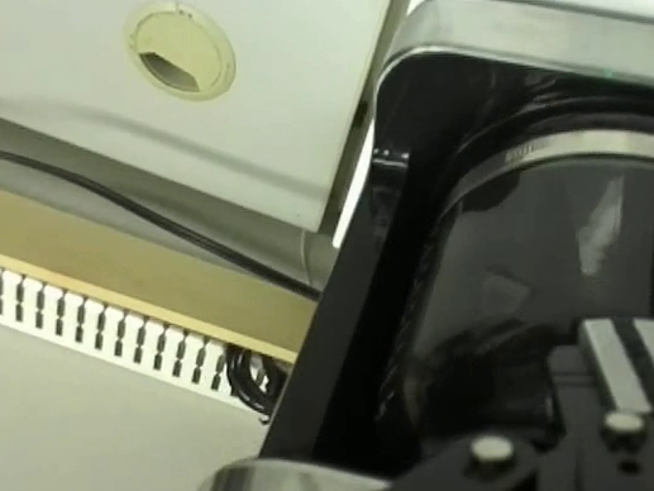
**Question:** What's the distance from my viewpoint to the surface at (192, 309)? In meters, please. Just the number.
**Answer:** 0.580

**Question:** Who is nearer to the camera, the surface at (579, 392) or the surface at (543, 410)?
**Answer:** surface at (579, 392)

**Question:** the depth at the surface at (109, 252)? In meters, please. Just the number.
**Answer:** 0.608

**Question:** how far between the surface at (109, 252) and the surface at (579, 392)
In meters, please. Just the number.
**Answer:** 0.493

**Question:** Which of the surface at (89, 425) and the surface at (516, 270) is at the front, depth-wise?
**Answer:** surface at (516, 270)

